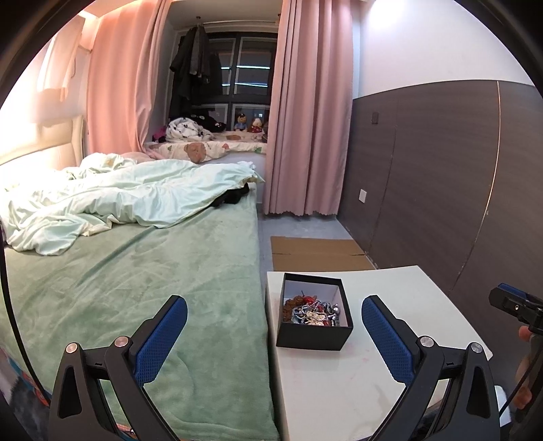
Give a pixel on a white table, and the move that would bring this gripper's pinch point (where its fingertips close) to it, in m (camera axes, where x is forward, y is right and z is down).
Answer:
[390, 288], offset (0.294, 0.276, 0.089)

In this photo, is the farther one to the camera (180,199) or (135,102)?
(135,102)

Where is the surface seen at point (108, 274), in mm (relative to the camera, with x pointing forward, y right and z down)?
(364, -378, 90)

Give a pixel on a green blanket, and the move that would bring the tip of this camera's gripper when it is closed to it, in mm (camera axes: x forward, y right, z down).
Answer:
[136,271], offset (263, -308, 46)

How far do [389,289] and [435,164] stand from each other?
763 mm

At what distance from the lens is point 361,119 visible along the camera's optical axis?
141.7 cm

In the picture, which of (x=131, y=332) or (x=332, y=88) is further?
(x=332, y=88)

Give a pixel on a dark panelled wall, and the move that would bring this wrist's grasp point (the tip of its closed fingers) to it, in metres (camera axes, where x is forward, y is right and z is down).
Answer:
[441, 170], offset (0.571, 0.783, -0.340)

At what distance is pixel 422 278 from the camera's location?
1.479 ft

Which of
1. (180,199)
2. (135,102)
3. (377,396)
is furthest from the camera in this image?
(135,102)

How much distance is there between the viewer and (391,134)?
1068 mm

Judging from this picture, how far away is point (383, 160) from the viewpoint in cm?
118.7

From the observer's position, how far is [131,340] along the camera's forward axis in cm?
6.3

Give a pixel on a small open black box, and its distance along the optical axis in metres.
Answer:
[314, 314], 0.305 metres

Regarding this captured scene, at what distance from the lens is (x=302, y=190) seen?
1746mm

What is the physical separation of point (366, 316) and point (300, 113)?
1.73 meters

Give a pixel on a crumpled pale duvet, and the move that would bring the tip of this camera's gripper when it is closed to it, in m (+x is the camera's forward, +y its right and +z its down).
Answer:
[119,197], offset (0.456, -0.546, -0.172)

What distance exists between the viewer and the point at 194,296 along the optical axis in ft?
1.19

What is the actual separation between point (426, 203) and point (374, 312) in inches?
40.93

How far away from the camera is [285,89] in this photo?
4.449 ft

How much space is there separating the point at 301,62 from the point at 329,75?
0.821 ft

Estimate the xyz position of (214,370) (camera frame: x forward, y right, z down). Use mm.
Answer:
(237, -81, 186)
